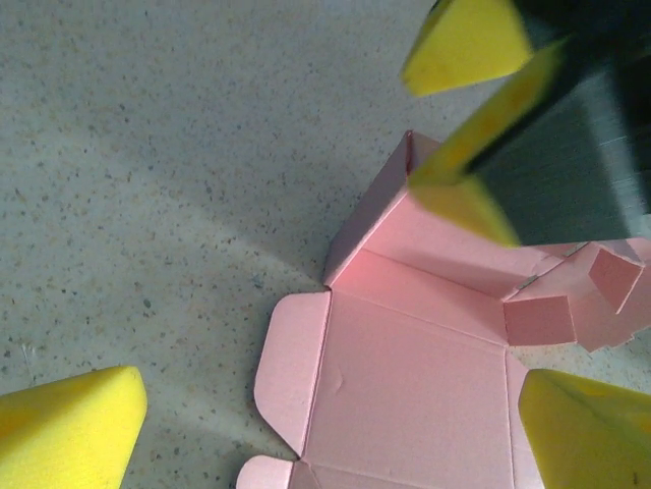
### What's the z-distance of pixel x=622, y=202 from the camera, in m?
About 0.106 metres from the camera.

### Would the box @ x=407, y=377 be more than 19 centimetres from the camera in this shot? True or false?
true

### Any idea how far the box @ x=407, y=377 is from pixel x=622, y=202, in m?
0.181 metres

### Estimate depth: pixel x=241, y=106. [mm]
About 309 millimetres.

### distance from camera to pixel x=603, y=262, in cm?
I'd estimate 23.4 centimetres.

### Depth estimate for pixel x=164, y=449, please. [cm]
It's about 19.2 centimetres away.

